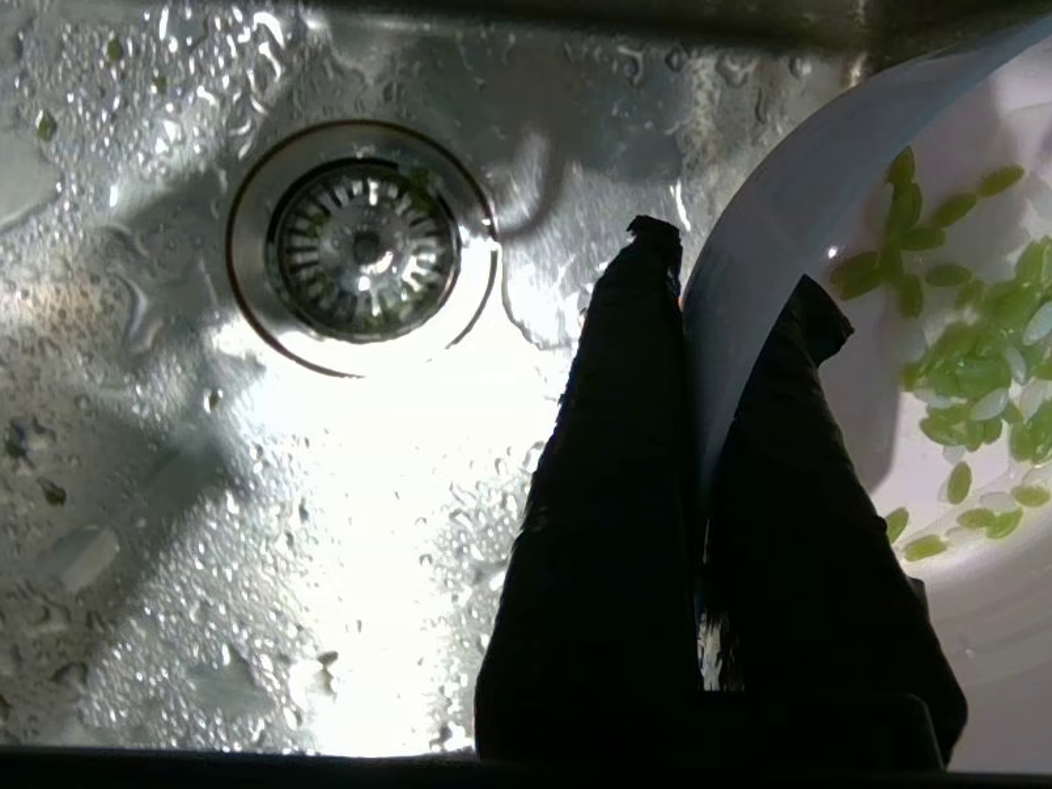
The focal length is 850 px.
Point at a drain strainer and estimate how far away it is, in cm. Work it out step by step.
Position in the image: (357, 228)
Opposite edges: (233, 277), (485, 215)
Apparent size = sqrt((485 - 233)**2 + (277 - 215)**2) = 260 px
Actual size ~ 11.4 cm
Distance from the camera = focal length * actual size / apparent size = 850 * 11.4 / 260 = 37.3 cm
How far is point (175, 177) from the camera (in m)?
0.36
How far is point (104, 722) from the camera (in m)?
0.41
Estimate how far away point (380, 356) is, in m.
0.40
